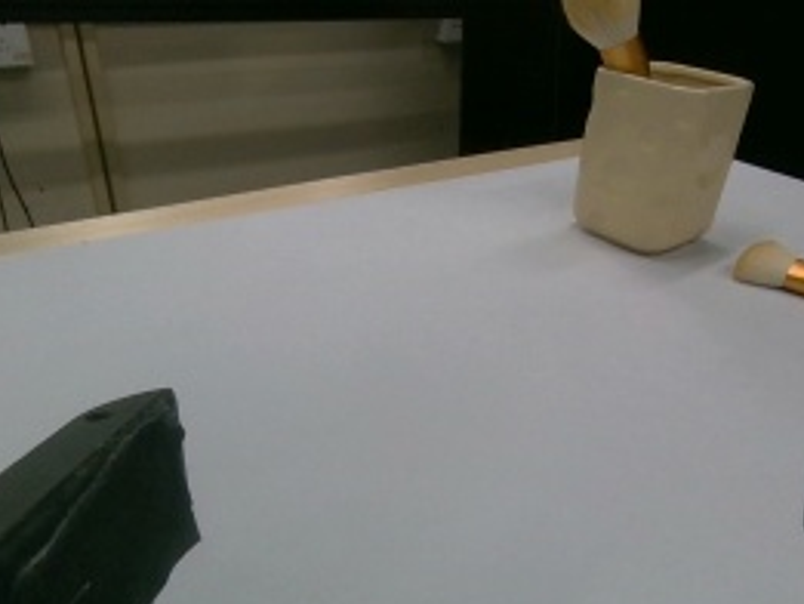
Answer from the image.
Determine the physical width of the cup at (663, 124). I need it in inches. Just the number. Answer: 3.7
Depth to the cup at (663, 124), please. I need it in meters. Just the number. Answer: 0.403
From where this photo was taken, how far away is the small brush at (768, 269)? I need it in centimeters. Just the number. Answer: 41.8
